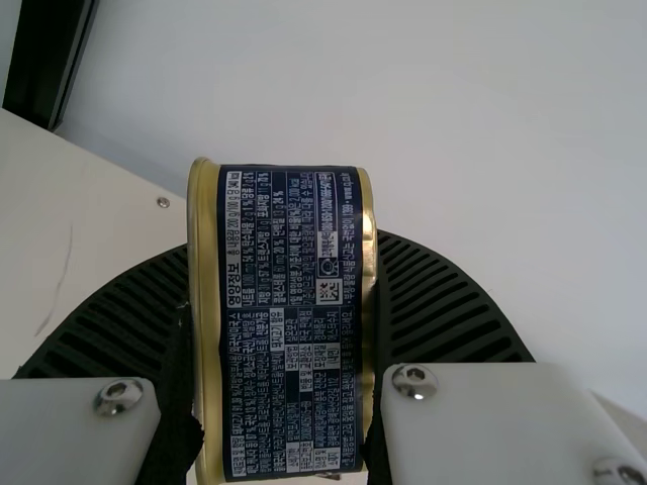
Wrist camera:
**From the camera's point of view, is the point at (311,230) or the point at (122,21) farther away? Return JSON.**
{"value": "point at (122,21)"}

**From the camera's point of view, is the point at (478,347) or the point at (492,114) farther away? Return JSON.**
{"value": "point at (492,114)"}

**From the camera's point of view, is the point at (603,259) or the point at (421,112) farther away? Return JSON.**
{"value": "point at (603,259)"}

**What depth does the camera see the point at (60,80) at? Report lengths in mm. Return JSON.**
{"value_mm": 371}

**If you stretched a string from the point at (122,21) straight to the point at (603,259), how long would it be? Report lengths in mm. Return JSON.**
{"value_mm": 648}

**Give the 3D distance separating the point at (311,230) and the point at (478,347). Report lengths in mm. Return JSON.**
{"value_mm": 48}

